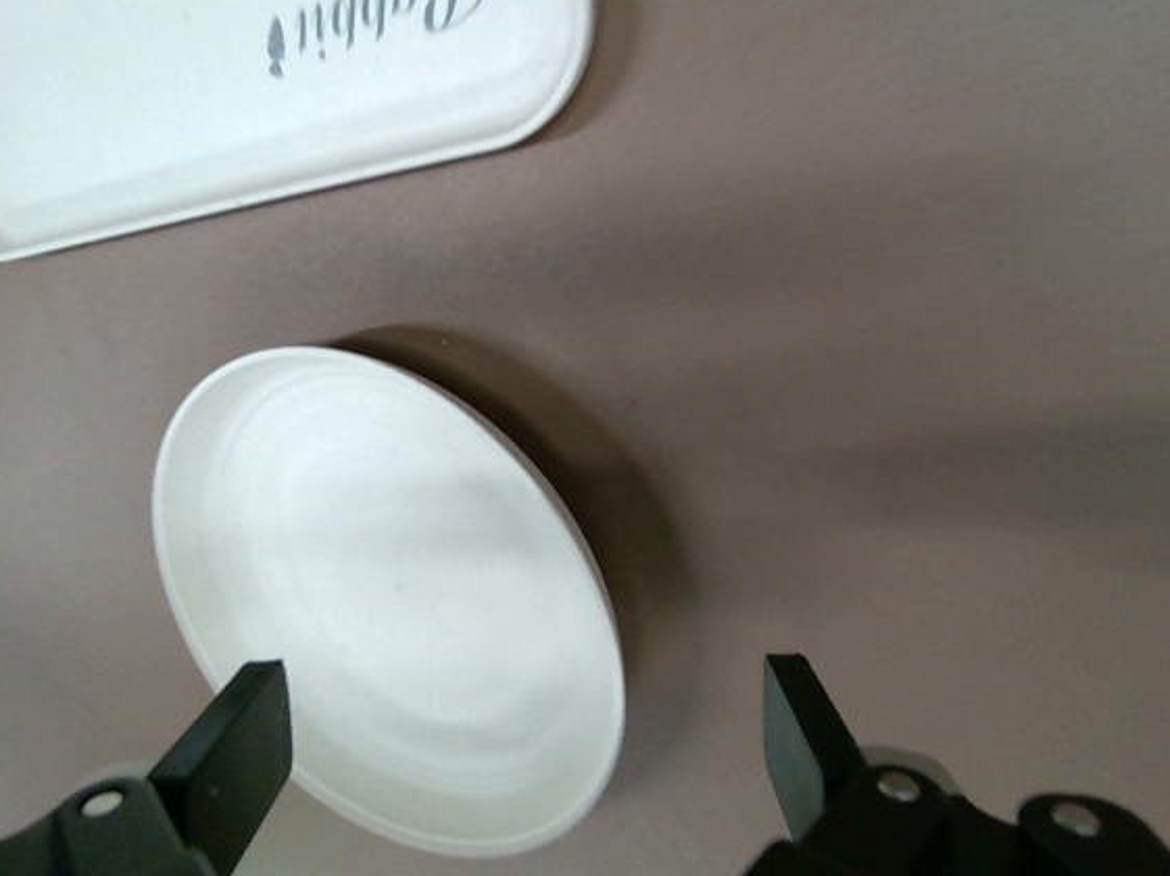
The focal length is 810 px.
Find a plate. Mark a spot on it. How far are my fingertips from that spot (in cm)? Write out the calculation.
Where the fingertips would meet: at (527, 672), depth ≈ 16.4 cm
Plate: at (355, 530), depth ≈ 29.8 cm
Ahead = object depth − fingertip depth = 29.8 − 16.4 = 13.4 cm
Right of the fingertips ≈ -7.3 cm
Down from the fingertips ≈ -0.3 cm
Straight-line distance = √(ahead² + right² + down²) = √(13.4² + (-7.3)² + (-0.3)²) = 15.3 cm
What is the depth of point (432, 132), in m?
0.234
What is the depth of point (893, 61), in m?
0.183
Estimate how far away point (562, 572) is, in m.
0.259
